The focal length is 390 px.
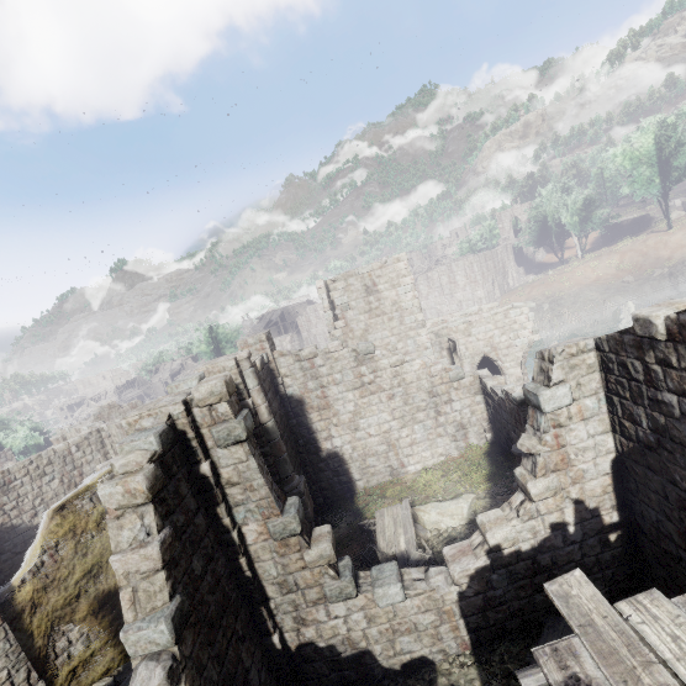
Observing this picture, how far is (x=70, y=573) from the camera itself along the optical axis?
12366 mm

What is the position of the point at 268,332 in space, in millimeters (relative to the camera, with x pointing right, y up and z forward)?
(-3335, 421, 17886)

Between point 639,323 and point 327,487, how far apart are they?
14.9 meters

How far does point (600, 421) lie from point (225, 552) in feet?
28.1

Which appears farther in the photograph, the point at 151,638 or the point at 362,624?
the point at 362,624

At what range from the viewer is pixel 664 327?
243 inches

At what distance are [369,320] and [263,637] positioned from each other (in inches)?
632

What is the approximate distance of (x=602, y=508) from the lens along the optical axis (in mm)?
8649

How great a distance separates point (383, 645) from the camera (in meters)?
8.96

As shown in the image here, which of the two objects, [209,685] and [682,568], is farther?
[682,568]

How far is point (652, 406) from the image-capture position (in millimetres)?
6960

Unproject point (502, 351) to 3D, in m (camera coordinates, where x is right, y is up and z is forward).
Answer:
(9.27, -0.52, 22.61)

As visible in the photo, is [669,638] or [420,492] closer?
[669,638]

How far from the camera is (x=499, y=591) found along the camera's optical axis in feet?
29.0

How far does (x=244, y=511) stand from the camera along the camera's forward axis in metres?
8.56

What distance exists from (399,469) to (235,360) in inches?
393

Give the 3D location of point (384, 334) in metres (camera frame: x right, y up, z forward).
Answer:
(2.35, 0.39, 22.26)

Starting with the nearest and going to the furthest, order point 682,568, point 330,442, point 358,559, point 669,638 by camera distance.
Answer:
point 669,638
point 682,568
point 358,559
point 330,442

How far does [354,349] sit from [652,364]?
38.7 feet

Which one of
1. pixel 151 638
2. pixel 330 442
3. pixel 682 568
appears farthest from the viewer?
pixel 330 442

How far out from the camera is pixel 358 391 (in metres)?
17.7

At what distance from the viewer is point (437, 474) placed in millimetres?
17204

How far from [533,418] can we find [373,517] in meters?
9.45
